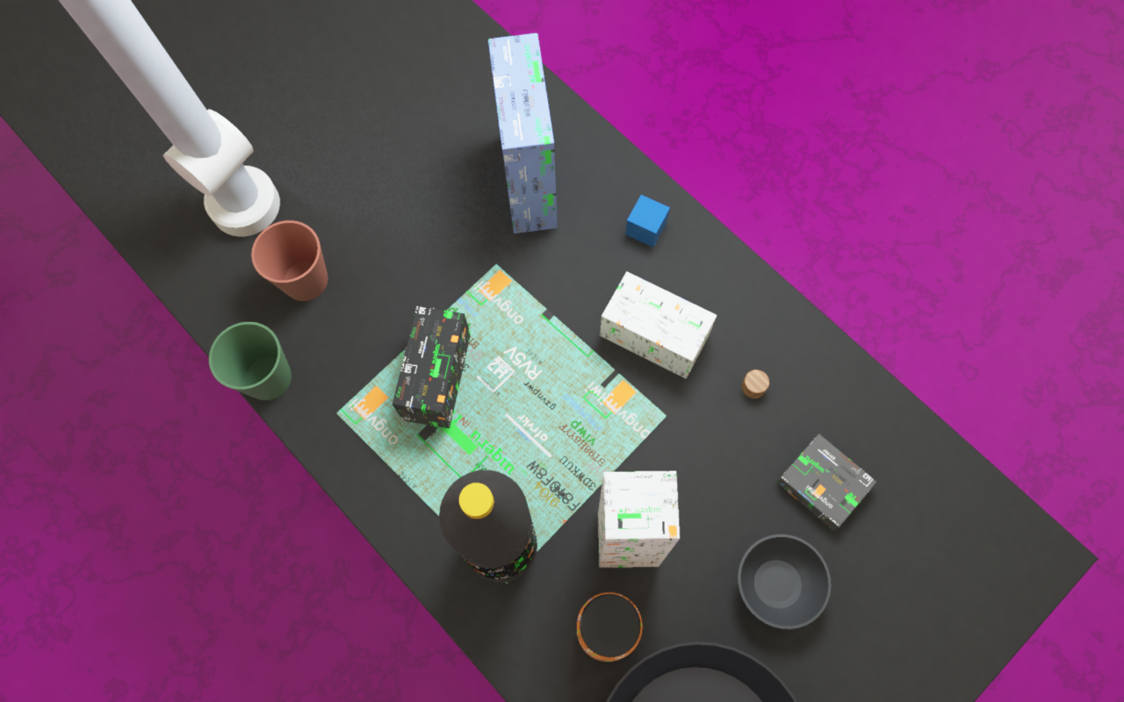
Work out how far the box at x=525, y=131 is from the camera's viewpoint.
=> 1.08 meters
Could you estimate how far the cylinder at x=755, y=383 is from the camera?
=> 1.18 meters
How far is it from the box at x=525, y=131 over to the cylinder at x=755, y=383?
=> 0.42 meters
Please identify which of the cube at x=647, y=220 and the surface at x=688, y=183 is nearest the camera.
=> the cube at x=647, y=220
